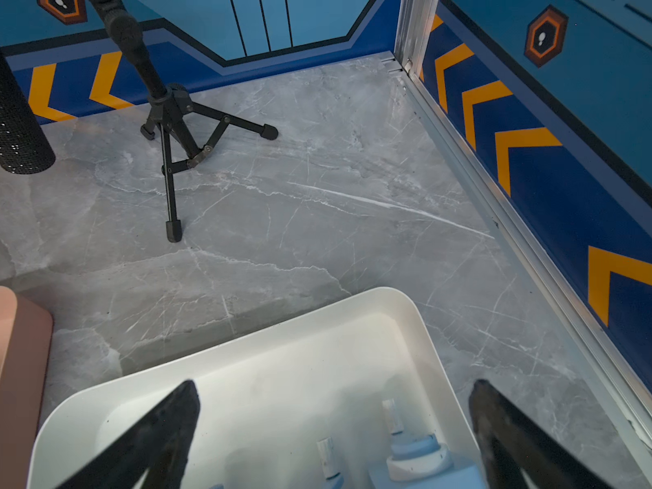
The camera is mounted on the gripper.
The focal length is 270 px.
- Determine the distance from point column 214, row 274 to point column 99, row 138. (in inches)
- 10.5 inches.
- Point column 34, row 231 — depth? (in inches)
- 12.2 inches.
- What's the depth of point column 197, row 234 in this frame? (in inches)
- 11.8 inches.
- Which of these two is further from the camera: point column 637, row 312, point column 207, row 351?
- Point column 637, row 312.
